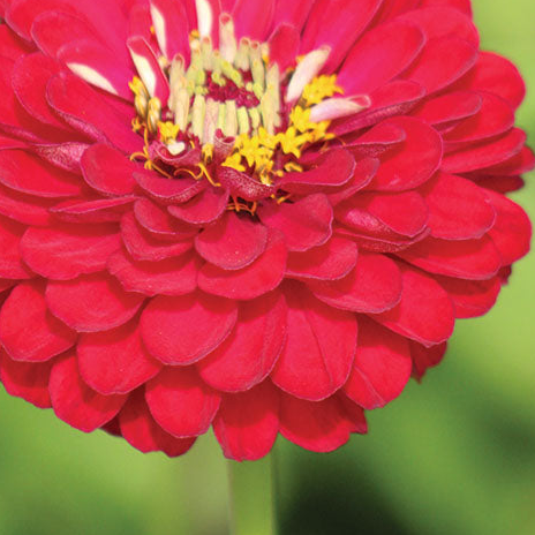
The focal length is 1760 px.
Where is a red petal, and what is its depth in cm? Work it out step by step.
Position in the image: (315, 348)
Edges: (306, 398), (323, 304)
Size in the image = √((323 − 306)² + (398 − 304)²) = 96 px
Physical size ≈ 1.3 cm
Distance from the camera = focal length × physical size / size in the image = 1760 × 1.3 / 96 = 23.8 cm
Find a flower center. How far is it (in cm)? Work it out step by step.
Position in the image: (236, 106)
Edges: (135, 106), (338, 102)
Size in the image = √((338 − 135)² + (106 − 102)²) = 203 px
Physical size ≈ 3.2 cm
Distance from the camera = focal length × physical size / size in the image = 1760 × 3.2 / 203 = 27.7 cm
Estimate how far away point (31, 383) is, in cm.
25.5
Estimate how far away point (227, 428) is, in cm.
24.8
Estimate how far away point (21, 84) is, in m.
0.254
